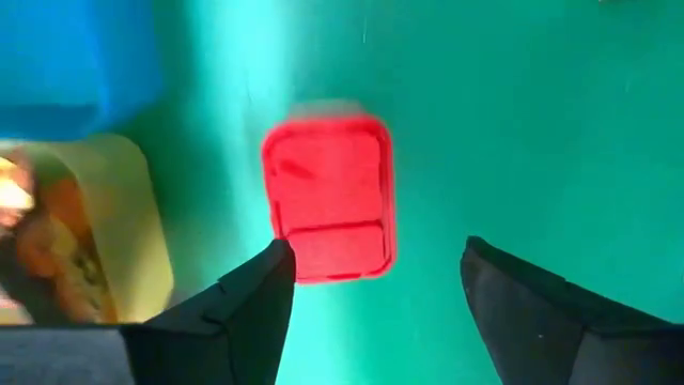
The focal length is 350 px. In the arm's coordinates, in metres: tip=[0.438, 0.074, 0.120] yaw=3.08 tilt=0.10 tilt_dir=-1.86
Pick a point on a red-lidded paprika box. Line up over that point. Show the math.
Red-lidded paprika box: pixel (328, 203)
Going straight down, the gripper lands at: (369, 226)
Error right in the picture ~ -0.017 m
Error up in the picture ~ 0.010 m
Picture right, in the arm's axes = (cos(yaw), sin(yaw)) = (cos(3.08), sin(3.08)) = (-0.998, 0.062)
Picture up, in the arm's axes = (-sin(yaw), cos(yaw)) = (-0.062, -0.998)
Move = error right * picture right + error up * picture up = -0.017 * (-0.998, 0.062) + 0.010 * (-0.062, -0.998) = (0.016, -0.011) m
Target = tip + move = (0.438, 0.074) + (0.016, -0.011) = (0.454, 0.063) m
Length of the move = sqrt(0.016**2 + (-0.011)**2) = 0.019 m
Lined up already (within 0.02 m)? 0.019 < 0.02, so yes
